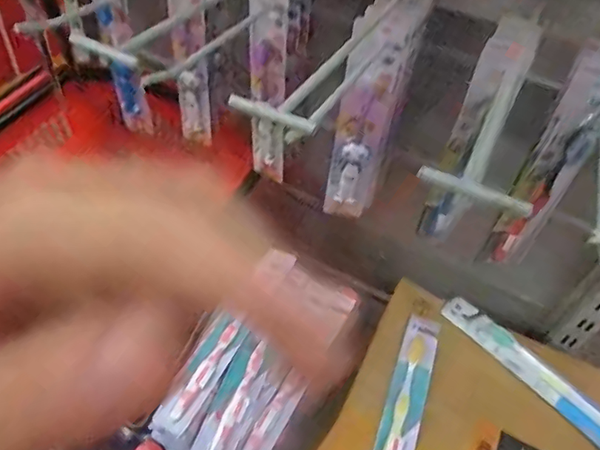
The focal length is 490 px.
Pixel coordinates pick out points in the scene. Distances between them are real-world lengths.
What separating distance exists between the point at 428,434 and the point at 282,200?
0.31 metres

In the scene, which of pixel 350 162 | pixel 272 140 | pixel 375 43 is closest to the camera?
pixel 375 43

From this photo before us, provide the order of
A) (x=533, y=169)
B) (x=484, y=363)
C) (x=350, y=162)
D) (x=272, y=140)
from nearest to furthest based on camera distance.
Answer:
1. (x=533, y=169)
2. (x=350, y=162)
3. (x=272, y=140)
4. (x=484, y=363)

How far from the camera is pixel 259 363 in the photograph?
0.51 metres

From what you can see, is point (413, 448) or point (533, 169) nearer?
point (533, 169)

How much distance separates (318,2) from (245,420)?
0.40m

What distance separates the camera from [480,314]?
2.068 ft

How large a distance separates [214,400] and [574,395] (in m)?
0.39

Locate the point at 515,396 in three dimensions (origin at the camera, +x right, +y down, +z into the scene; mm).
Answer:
(228, 182, 554)

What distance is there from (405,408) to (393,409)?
0.042ft

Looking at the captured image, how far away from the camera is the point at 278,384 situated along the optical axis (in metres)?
0.51

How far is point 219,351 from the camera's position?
497 mm

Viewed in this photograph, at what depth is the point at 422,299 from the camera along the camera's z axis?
25.07 inches

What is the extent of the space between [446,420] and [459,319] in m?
0.13

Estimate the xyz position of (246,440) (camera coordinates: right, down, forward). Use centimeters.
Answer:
(-5.3, 20.5, 47.9)

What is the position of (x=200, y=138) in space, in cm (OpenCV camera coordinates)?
(-12.6, -10.8, 59.8)

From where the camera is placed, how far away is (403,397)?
53.6cm

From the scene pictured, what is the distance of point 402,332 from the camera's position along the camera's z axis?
598mm

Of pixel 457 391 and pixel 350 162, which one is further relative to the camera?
pixel 457 391

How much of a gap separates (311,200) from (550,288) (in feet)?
1.05

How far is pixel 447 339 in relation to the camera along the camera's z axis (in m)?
0.59

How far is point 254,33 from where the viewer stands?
0.43 metres

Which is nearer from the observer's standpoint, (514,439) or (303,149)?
(514,439)
